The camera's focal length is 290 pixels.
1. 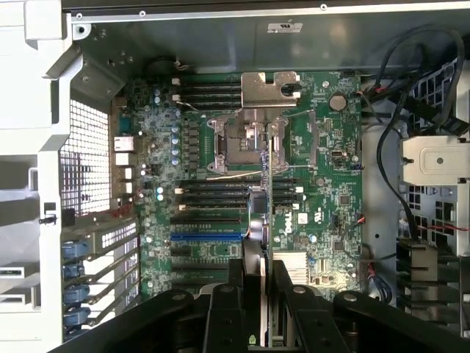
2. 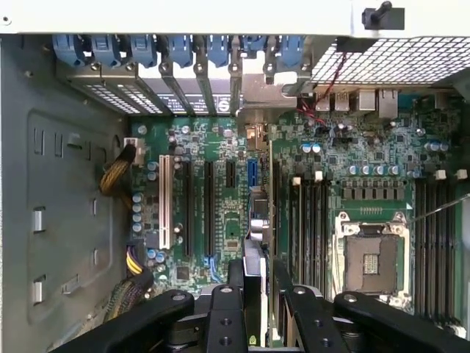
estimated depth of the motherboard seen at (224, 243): 0.278 meters
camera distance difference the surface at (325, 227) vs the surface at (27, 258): 0.127 meters
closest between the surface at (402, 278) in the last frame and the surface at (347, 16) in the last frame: the surface at (347, 16) in the last frame
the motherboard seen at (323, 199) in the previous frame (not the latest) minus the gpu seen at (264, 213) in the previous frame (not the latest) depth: 0.213 meters
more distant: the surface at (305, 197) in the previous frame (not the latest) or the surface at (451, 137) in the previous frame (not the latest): the surface at (305, 197) in the previous frame (not the latest)
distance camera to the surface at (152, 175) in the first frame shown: 0.370 meters
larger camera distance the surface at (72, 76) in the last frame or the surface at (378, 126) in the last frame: the surface at (378, 126) in the last frame
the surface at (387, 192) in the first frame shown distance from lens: 0.368 meters
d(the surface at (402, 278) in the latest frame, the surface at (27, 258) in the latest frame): 0.306 meters
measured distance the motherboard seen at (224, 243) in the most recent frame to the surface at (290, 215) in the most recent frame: 0.069 meters
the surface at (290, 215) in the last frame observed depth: 0.278 meters
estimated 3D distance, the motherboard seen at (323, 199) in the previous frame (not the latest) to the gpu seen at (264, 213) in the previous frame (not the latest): 0.234 meters
